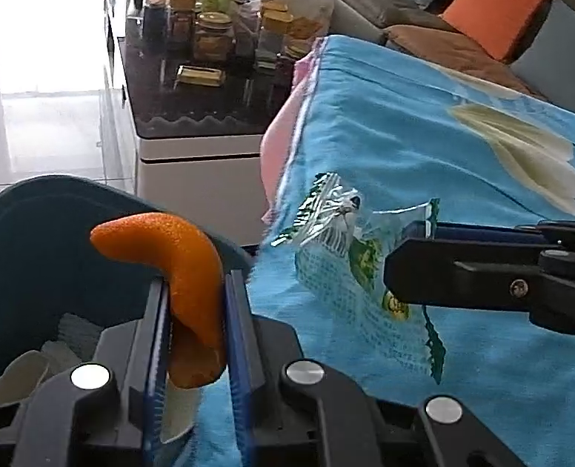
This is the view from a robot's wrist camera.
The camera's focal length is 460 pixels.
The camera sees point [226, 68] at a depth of 100.0 centimeters.
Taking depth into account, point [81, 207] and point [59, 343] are 13.0 centimeters apart.
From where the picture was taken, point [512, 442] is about 16.7 centimeters away.
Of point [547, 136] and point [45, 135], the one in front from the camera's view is point [547, 136].
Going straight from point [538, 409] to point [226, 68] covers 97.4 centimeters.
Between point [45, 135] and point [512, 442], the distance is 149.6 centimeters.
